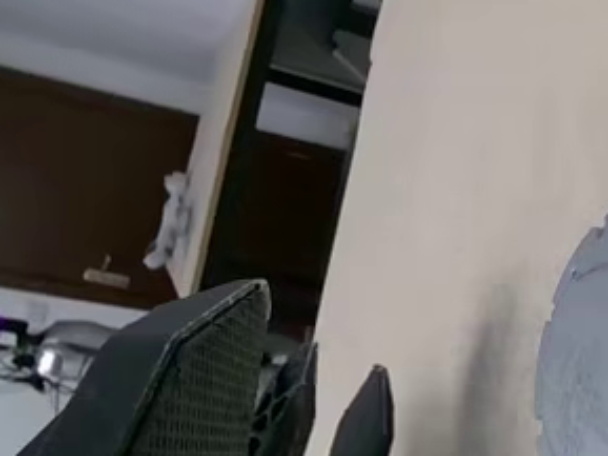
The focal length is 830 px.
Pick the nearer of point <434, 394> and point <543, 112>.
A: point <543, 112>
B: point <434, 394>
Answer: A
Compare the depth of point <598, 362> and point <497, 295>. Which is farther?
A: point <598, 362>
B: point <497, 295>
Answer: B
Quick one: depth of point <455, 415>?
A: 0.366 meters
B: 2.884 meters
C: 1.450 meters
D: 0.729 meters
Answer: A
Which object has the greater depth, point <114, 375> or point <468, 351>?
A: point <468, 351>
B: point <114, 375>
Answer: A
